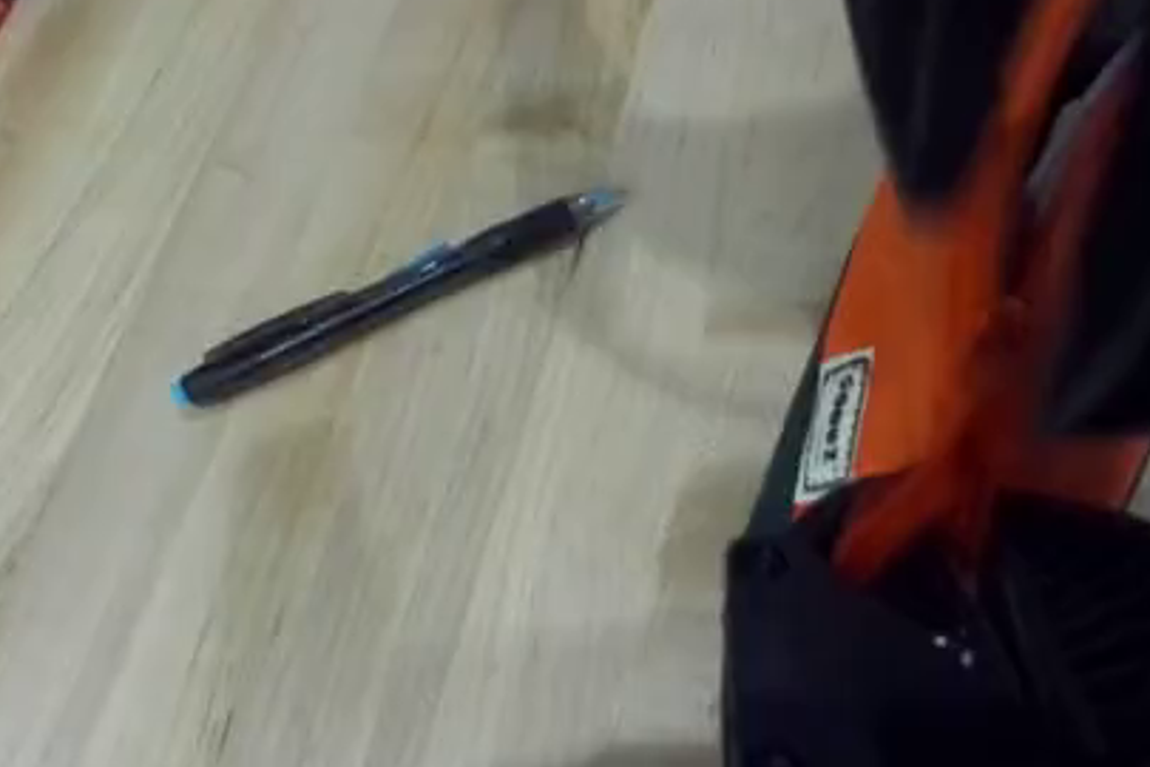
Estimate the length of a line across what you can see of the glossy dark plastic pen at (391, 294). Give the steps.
Actual span ≈ 14.5 cm
Endpoints: (175, 391), (619, 194)
Apparent span = √((619 − 175)² + (391 − 194)²) = 486 px
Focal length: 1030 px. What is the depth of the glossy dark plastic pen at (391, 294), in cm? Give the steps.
Depth = focal length × actual span ÷ apparent span = 1030 × 14.5 ÷ 486 = 30.7 cm
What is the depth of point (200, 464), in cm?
30.4
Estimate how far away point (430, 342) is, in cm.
31.3
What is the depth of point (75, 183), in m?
0.352
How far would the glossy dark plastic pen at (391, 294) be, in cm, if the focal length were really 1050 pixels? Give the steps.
Depth = focal length × actual span ÷ apparent span = 1050 × 14.5 ÷ 486 = 31.3 cm
